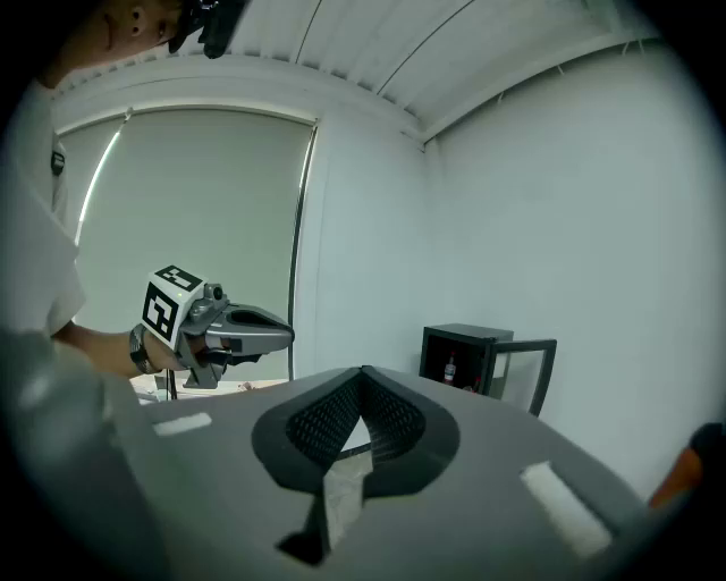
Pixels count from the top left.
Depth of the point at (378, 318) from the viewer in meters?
About 1.034 m

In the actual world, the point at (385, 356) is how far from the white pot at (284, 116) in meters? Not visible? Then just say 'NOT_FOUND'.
NOT_FOUND

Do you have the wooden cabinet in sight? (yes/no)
No

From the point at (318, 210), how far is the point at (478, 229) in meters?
About 0.978 m

